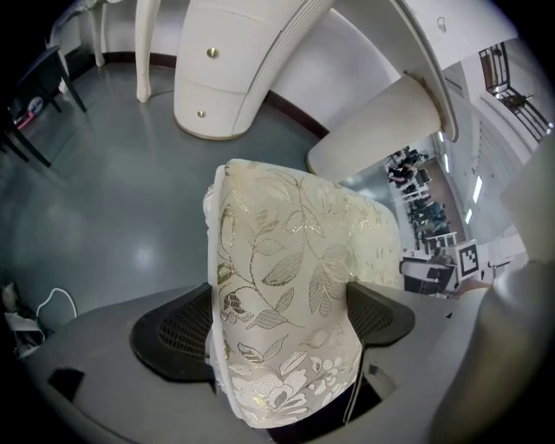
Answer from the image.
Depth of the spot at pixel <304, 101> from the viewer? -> 707mm.
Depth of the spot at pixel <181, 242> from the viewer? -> 366mm.
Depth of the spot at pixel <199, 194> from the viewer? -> 430mm.
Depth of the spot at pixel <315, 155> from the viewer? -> 719mm.
